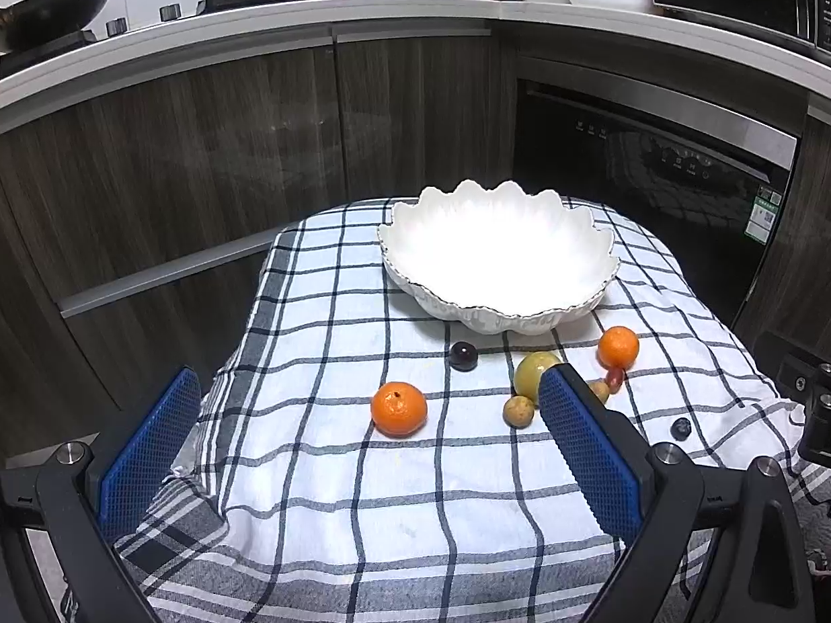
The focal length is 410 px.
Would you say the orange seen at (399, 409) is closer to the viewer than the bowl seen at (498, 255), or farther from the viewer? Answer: closer
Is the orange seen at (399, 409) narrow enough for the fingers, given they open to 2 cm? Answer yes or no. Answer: No
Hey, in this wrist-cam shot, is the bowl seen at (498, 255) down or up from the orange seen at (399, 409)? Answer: up
